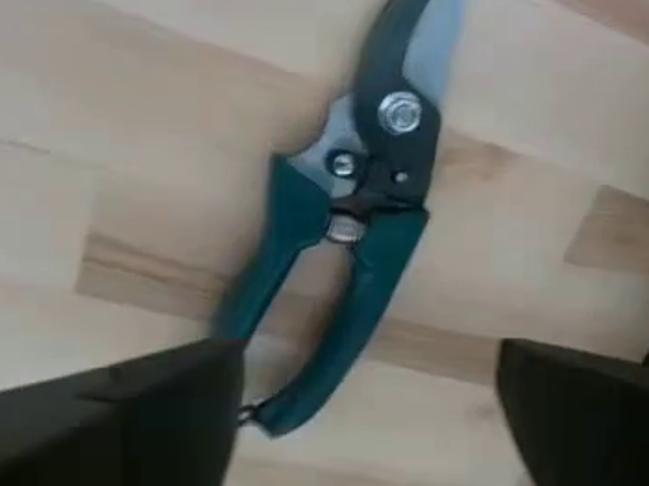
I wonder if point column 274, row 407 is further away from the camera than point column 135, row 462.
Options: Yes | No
Yes

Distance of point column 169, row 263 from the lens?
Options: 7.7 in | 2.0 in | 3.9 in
7.7 in

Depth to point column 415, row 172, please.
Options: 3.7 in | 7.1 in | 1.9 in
7.1 in

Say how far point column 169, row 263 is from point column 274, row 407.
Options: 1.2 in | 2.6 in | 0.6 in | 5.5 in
2.6 in

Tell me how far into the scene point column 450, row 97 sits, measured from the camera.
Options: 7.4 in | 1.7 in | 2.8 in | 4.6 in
7.4 in

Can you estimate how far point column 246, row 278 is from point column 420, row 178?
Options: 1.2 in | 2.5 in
2.5 in

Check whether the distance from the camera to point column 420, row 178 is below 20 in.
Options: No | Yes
Yes

